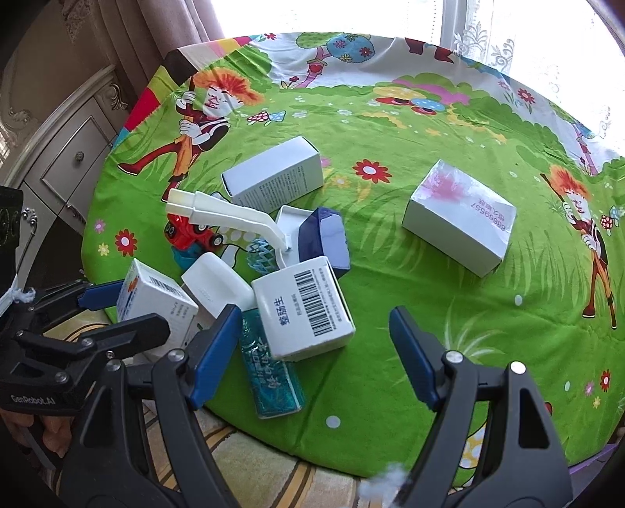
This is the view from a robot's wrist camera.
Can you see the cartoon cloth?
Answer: yes
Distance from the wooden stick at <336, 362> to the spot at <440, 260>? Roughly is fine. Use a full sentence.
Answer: The camera can't see the wooden stick from here.
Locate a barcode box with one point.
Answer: <305, 312>
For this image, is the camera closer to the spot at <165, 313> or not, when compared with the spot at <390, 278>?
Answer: yes
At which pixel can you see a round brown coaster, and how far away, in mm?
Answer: I don't see a round brown coaster.
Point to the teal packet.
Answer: <271, 375>
